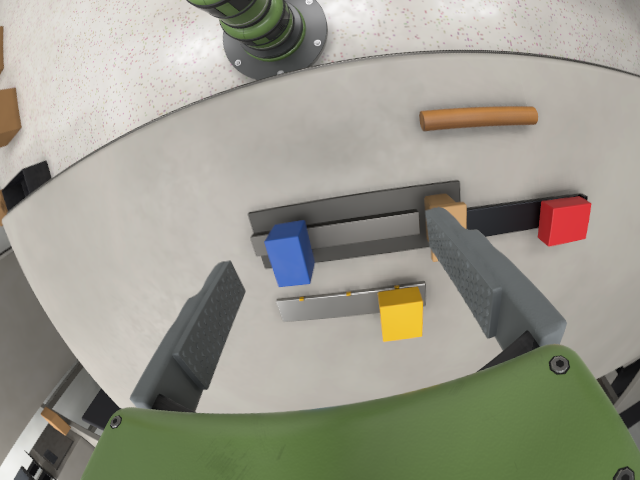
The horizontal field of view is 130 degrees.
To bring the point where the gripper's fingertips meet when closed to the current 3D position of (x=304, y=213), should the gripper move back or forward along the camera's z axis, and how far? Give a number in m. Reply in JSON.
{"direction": "forward", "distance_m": 0.265}

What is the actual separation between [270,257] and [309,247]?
6.1 centimetres

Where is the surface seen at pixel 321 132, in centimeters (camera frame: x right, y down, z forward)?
(0.2, -14.6, 36.6)

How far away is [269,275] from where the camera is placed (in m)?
0.474

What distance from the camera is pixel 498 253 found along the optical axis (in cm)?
8.5

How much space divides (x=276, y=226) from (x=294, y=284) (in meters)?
0.083

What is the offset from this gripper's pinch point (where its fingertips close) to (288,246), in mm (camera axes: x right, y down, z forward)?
(-43, 0, 198)

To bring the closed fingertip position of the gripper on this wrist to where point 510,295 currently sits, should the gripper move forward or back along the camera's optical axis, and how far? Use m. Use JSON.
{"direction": "back", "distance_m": 0.080}

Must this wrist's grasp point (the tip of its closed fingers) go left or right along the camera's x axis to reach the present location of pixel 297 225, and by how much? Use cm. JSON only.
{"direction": "left", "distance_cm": 3.4}

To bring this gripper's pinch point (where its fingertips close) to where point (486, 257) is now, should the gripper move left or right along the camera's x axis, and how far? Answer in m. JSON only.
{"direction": "right", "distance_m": 0.052}

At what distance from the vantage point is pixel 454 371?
54.7 centimetres

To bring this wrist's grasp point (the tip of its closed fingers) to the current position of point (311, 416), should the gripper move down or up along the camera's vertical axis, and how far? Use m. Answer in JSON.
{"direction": "down", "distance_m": 0.023}

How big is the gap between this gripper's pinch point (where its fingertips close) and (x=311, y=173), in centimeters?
26.7

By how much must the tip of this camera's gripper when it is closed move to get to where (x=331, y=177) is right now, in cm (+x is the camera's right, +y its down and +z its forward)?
(1.1, -9.6, 24.6)

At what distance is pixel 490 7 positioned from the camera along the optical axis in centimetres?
74.0

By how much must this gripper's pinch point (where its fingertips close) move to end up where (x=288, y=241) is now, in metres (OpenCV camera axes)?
(-0.043, -0.006, 0.195)

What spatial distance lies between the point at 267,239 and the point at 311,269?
0.248 ft

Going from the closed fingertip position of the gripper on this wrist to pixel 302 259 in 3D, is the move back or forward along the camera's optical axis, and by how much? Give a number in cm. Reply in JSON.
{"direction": "forward", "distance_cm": 20.4}

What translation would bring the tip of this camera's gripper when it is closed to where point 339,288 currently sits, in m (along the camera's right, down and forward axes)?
(0.028, 0.074, 0.326)

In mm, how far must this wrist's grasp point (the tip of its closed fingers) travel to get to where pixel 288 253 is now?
207
